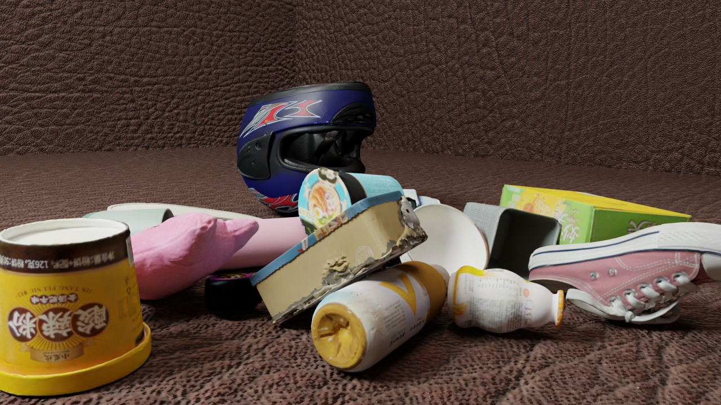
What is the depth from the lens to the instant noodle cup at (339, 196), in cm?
70.1
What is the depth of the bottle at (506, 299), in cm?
51.1
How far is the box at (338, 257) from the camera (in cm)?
51.1
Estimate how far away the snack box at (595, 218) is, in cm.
73.5
